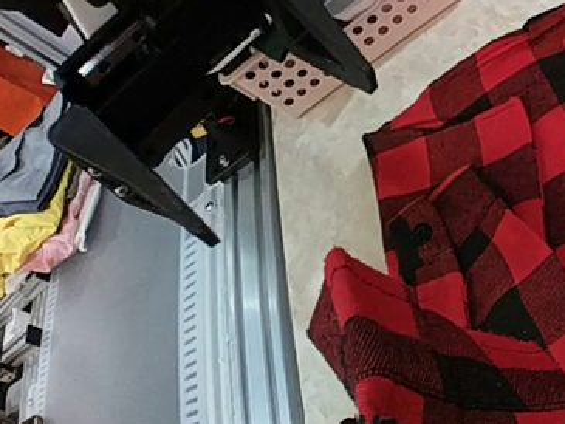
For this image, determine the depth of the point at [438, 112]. I'd say 34.1 centimeters.
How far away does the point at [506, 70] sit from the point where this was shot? Depth: 30.8 centimeters.
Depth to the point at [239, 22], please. Maybe 24.0 centimeters.
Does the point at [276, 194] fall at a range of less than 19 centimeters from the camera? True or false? false
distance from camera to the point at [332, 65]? Somewhere near 21.3 centimeters.
